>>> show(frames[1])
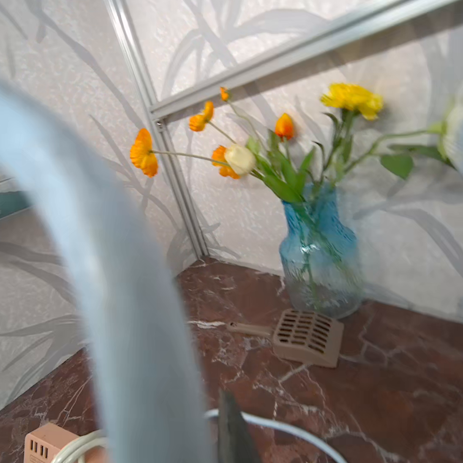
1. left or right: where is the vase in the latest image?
right
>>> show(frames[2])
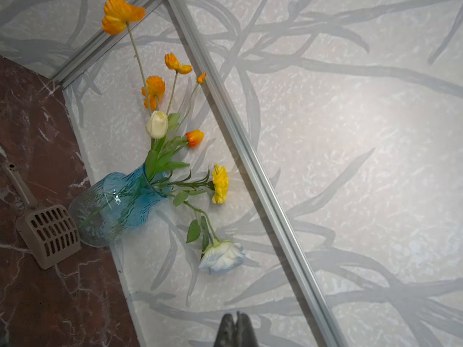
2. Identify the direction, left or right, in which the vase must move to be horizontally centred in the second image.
right
